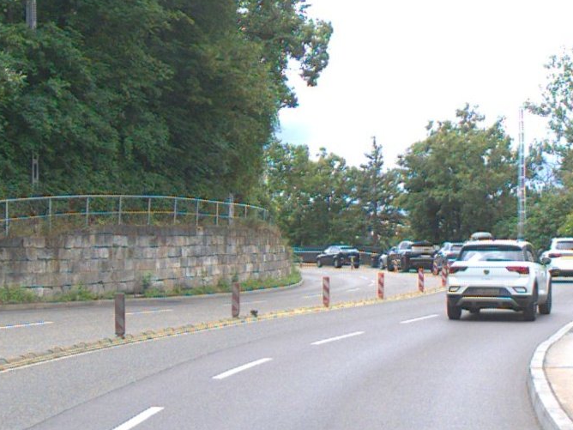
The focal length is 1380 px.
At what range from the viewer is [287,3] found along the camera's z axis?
152 feet

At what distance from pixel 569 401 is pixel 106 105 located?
28168mm

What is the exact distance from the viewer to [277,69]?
54573 millimetres

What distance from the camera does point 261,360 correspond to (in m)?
18.2

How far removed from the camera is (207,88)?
149ft

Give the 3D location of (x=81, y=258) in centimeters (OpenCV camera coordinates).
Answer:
(-527, 106, 3539)

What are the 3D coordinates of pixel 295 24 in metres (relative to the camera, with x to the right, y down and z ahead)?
(0.35, -7.19, 54.97)

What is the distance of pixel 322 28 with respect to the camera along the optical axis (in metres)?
55.6

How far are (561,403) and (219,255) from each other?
107 feet

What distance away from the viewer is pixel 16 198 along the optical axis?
118ft

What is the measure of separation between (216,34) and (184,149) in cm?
374

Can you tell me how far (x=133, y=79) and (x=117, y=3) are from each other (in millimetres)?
3304

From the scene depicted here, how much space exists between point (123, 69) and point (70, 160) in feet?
17.2

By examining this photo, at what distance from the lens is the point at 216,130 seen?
48270mm

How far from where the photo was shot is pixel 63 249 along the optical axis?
34553mm

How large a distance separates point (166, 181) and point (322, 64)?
11458 mm

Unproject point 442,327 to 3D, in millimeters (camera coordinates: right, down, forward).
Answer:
(2865, 1978, 25652)

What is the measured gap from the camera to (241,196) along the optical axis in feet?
187
